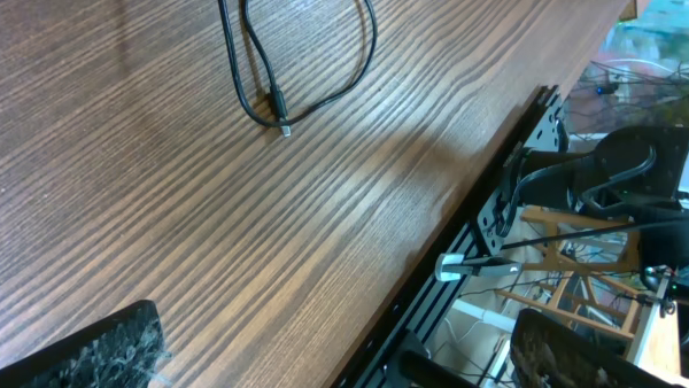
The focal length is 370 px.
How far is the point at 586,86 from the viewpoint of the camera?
2.353 meters

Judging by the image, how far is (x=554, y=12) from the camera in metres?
0.488

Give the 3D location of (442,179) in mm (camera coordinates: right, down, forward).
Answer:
(99, -15, 377)

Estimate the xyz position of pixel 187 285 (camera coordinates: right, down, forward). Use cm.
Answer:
(-9.5, 5.5, 22.4)

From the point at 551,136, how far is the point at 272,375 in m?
0.425

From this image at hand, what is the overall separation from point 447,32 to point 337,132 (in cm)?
16.3

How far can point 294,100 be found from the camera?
0.254 meters

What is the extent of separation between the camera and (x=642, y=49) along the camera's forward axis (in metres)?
2.075

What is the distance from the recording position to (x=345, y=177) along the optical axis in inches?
11.54

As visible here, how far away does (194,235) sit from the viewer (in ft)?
0.730

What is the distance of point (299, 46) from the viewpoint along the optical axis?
25.1 centimetres

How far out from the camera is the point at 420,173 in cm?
35.4

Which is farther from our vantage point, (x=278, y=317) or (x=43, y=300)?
(x=278, y=317)

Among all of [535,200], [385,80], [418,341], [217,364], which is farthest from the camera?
[535,200]

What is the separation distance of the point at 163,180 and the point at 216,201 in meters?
0.033

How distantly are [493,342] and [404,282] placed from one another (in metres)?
2.028

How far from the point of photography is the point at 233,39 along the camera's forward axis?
0.222 metres

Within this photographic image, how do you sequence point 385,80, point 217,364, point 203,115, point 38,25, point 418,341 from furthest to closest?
point 418,341 > point 385,80 > point 217,364 > point 203,115 > point 38,25

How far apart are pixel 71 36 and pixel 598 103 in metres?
2.821

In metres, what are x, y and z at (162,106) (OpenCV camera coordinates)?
(-0.100, -0.048, 0.202)

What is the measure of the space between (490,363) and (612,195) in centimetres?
206.0

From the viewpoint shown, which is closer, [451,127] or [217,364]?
[217,364]

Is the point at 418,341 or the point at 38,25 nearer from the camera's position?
the point at 38,25
